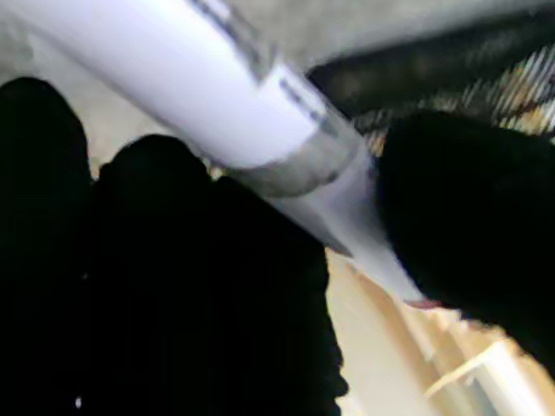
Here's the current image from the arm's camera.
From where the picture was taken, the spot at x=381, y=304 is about 620 millimetres away.
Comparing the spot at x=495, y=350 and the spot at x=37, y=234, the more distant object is the spot at x=495, y=350.
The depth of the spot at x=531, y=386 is 655 millimetres.
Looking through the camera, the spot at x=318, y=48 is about 302 millimetres away.
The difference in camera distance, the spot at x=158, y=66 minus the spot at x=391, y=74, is -281 millimetres.
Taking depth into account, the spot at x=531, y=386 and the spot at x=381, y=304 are 154 millimetres apart.
